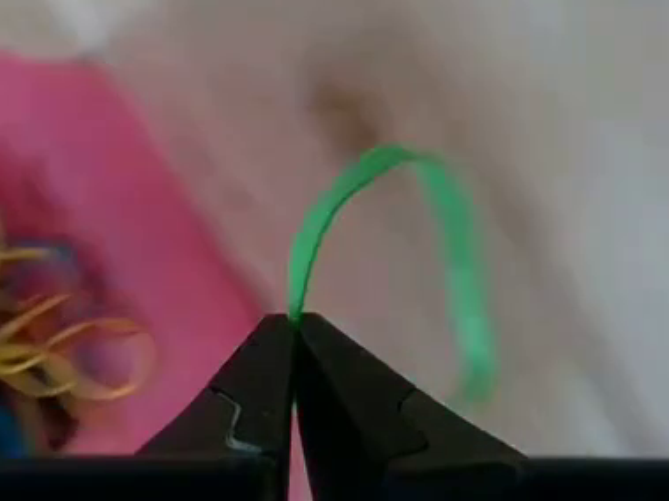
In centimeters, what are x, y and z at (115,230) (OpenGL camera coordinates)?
(-8.7, 0.8, -21.8)

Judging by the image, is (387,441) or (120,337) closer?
(387,441)

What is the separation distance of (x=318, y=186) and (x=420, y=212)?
35 millimetres

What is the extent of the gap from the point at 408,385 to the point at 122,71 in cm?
16.5

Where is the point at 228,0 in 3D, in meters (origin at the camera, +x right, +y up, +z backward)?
(-0.034, 0.080, -0.180)

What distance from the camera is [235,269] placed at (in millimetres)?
217

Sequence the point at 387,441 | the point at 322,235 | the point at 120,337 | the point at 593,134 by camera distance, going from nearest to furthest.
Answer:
the point at 387,441 < the point at 593,134 < the point at 322,235 < the point at 120,337

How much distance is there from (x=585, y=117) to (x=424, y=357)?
0.317 feet

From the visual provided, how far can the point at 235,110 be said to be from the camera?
0.634 ft

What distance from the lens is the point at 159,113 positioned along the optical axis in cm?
19.8

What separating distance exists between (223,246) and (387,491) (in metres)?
0.16

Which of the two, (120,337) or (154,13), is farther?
(120,337)

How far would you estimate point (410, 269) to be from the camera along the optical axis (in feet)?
0.68

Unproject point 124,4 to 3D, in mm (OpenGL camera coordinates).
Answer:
(-71, 84, -185)

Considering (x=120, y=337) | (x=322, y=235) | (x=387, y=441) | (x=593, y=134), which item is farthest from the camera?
(x=120, y=337)

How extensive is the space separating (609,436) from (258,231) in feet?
0.48

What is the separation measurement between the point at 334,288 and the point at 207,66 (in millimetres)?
91

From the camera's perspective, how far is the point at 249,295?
0.722ft

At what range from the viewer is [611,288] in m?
0.20

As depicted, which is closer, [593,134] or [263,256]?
[593,134]

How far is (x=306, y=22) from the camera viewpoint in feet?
0.59

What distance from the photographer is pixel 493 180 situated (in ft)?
0.62

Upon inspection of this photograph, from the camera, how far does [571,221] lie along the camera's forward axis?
7.52 inches
